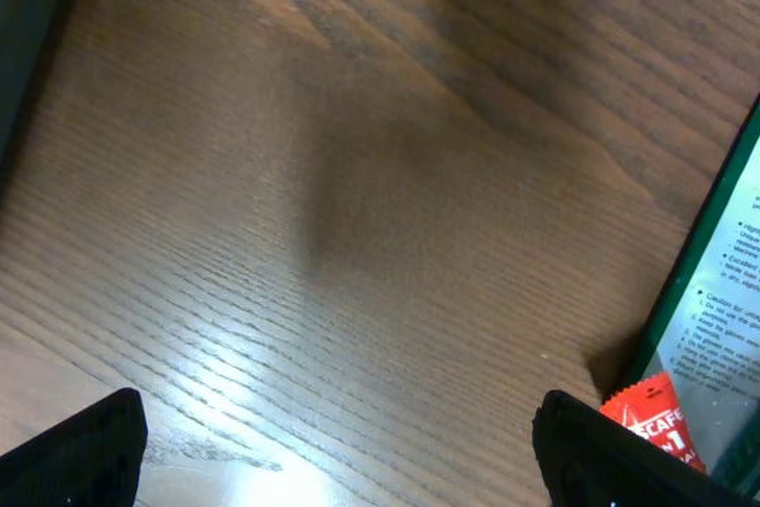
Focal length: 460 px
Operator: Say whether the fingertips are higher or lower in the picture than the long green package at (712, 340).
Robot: lower
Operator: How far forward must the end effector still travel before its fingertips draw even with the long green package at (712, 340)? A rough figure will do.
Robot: 88 mm
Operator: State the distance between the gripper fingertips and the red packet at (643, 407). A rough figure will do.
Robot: 168 mm
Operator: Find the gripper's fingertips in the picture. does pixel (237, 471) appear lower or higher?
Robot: lower
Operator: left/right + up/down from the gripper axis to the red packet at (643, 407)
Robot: 132 mm to the right, then 72 mm down
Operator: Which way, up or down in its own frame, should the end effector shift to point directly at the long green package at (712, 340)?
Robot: down
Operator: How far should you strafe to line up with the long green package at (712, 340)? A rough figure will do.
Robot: 163 mm to the right
